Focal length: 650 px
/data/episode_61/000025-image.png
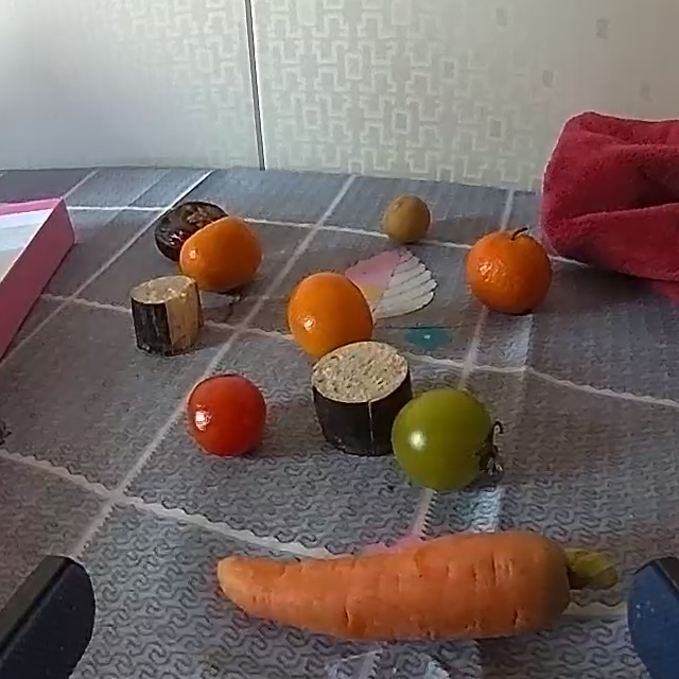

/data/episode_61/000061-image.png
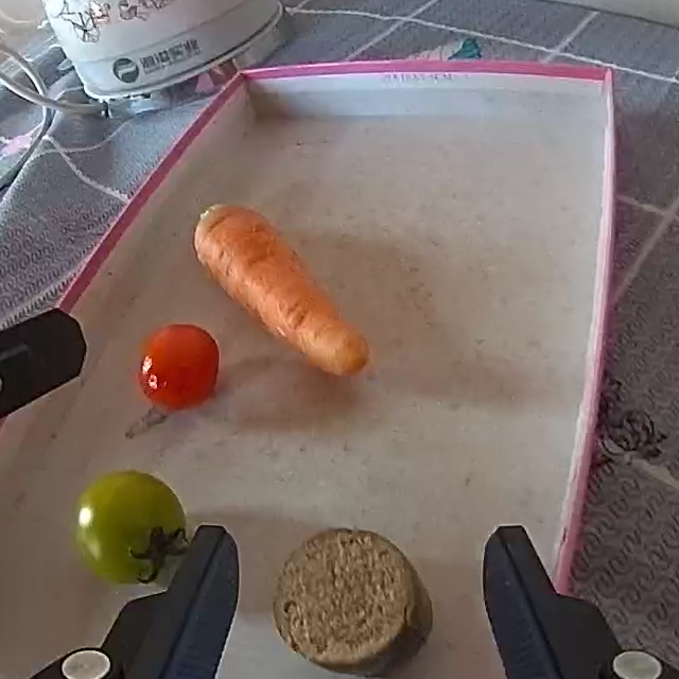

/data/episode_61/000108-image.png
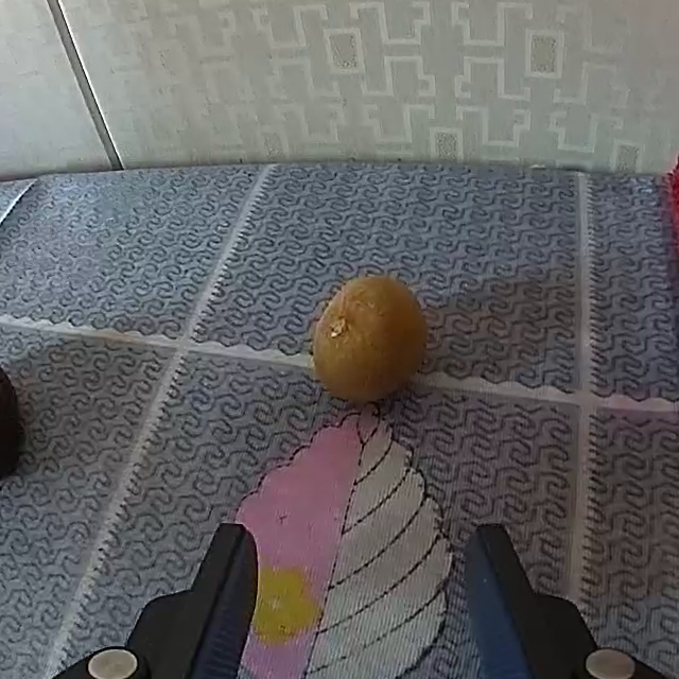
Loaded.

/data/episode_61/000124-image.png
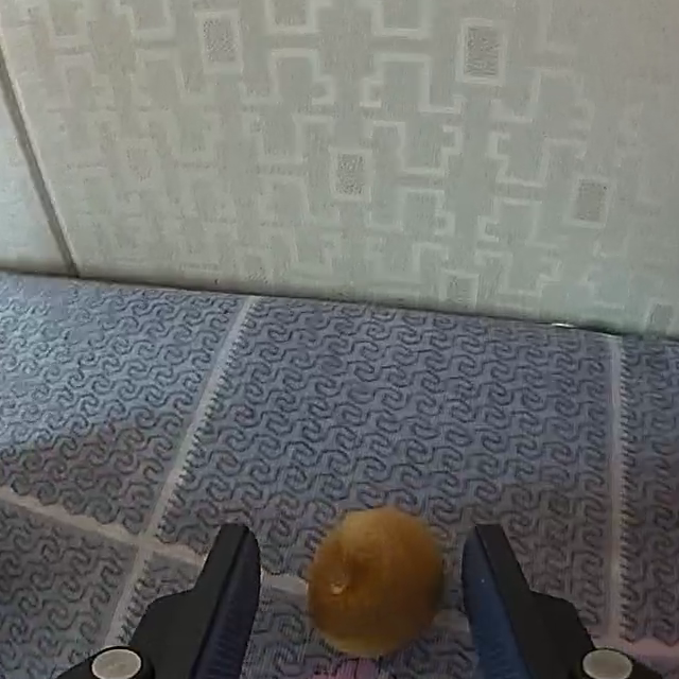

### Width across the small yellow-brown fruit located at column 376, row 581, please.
2.7cm

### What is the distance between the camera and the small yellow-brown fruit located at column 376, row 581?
11.5cm

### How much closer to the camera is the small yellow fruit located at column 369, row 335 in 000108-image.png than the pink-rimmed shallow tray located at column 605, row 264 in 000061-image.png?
4.4cm

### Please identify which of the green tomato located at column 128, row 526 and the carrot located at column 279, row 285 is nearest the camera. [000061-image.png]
The green tomato

